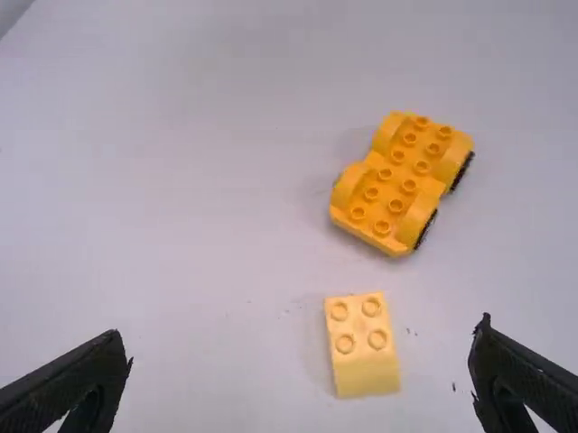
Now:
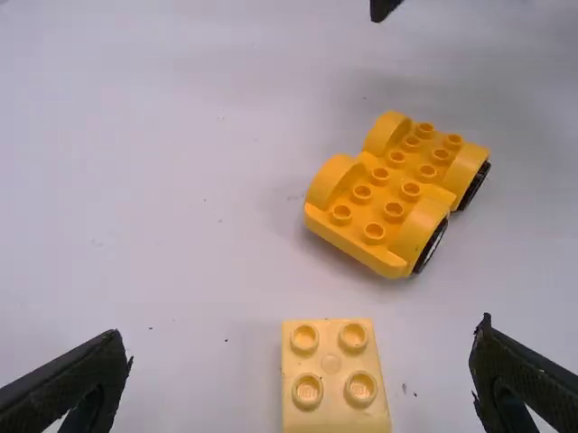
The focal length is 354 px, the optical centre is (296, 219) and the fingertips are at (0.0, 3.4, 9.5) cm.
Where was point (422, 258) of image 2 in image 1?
[420, 240]
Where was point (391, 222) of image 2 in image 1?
[394, 215]
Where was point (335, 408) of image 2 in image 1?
[363, 351]
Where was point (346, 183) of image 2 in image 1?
[359, 187]
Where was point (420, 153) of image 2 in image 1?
[417, 148]
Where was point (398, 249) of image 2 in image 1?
[401, 238]
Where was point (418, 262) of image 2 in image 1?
[417, 243]
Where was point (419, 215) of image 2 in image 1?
[415, 210]
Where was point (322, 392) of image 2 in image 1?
[354, 343]
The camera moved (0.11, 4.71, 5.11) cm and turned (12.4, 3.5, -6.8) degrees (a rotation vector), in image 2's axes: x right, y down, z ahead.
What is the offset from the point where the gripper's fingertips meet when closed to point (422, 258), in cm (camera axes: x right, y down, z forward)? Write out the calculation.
Match in image 1: (420, 240)
Lens distortion: small
Without the rotation = (420, 240) rotated by (-12.4, -3.5, 6.8) degrees = (393, 332)
Parallax in y = 332 − 258 = 74 px
Pixels from centre = 332 − 219 = 113 px
Depth = (focal length × move down − pixels from centre × move ahead) ÷ parallax = (354 × 4.71 − 113 × 5.11) ÷ 74 = (1667.34 − 577.43) ÷ 74 = 1089.91 ÷ 74 = 14.7 cm
Right of the camera = (x − centre x) × depth ÷ focal length = (422 − 296) × 14.7 ÷ 354 = 5.2 cm
Down from the camera = (y − centre y) × depth ÷ focal length = (258 − 219) × 14.7 ÷ 354 = 1.6 cm
From the fingertips = (right, down, depth) − fingertips = (5.2, 1.6, 14.7) − (0.0, 3.4, 9.5) = (5.2, -1.8, 5.2) cm
Would closing now pinch that exact spot? no
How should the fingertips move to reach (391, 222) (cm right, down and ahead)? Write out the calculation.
Match in image 1: (394, 215)
Lens distortion: small
Without the rotation = (394, 215) rotated by (-12.4, -3.5, 6.8) degrees = (368, 303)
Parallax in y = 303 − 222 = 81 px
Pixels from centre = 303 − 219 = 84 px
Depth = (focal length × move down − pixels from centre × move ahead) ÷ parallax = (354 × 4.71 − 84 × 5.11) ÷ 81 = (1667.34 − 429.24) ÷ 81 = 1238.1 ÷ 81 = 15.3 cm
Right of the camera = (x − centre x) × depth ÷ focal length = (391 − 296) × 15.3 ÷ 354 = 4.1 cm
Down from the camera = (y − centre y) × depth ÷ focal length = (222 − 219) × 15.3 ÷ 354 = 0.1 cm
From the fingertips = (right, down, depth) − fingertips = (4.1, 0.1, 15.3) − (0.0, 3.4, 9.5) = (4.1, -3.3, 5.8) cm
Would closing now pinch that exact spot? no
